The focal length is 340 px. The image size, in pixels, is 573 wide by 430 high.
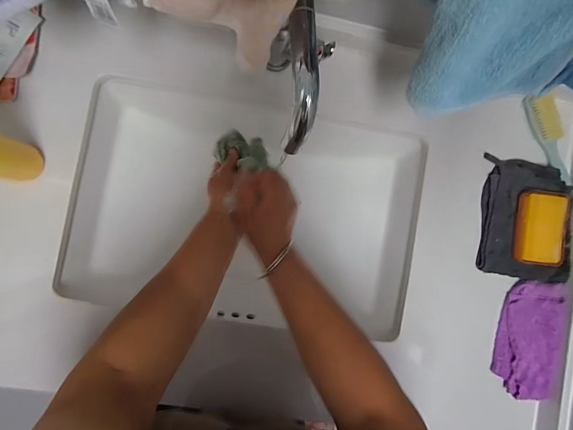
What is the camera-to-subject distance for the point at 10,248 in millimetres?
601

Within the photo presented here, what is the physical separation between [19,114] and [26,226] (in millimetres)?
219

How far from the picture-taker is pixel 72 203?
50.8 centimetres

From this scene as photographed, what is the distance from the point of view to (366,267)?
62.7 cm

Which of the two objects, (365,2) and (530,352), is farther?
(530,352)

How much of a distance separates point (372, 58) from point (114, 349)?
53.2 centimetres

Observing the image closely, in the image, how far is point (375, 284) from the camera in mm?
623

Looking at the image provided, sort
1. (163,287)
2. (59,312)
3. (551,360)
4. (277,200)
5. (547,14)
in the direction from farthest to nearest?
(59,312) > (551,360) > (277,200) > (163,287) > (547,14)

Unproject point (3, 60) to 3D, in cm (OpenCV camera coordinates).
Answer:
(-40.0, -21.8, 48.3)

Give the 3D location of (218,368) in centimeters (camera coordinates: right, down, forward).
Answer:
(-10.5, 23.9, 53.1)

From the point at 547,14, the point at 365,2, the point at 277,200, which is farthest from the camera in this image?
the point at 365,2

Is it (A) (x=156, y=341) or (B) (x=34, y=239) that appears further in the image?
(B) (x=34, y=239)

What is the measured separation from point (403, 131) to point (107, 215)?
1.725 ft

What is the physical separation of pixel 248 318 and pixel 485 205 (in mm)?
427

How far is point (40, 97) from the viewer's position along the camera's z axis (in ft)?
1.70

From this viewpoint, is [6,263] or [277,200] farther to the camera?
[6,263]

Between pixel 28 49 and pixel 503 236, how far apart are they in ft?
2.51

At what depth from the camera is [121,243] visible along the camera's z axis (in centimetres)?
60.9

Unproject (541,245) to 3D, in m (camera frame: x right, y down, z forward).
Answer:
(0.402, 0.047, 0.541)

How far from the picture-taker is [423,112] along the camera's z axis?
0.38 m

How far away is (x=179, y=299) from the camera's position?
1.196 feet

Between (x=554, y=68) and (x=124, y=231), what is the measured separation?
63.3cm

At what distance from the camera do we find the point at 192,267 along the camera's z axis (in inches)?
15.14
